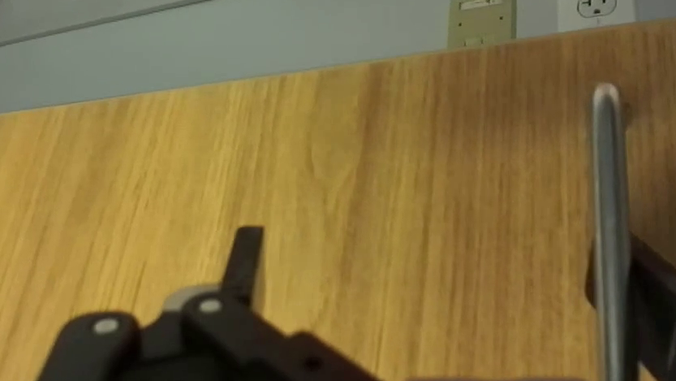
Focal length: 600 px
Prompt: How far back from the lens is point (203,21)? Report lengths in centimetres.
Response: The camera is 84.8 centimetres from point (203,21).

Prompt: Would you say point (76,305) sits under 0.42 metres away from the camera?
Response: yep

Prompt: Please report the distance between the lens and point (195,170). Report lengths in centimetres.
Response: It's 24.5 centimetres away.

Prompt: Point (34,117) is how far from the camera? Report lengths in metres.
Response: Approximately 0.304 metres.

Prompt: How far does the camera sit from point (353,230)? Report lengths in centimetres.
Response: About 20.9 centimetres.

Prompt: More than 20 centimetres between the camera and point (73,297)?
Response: yep

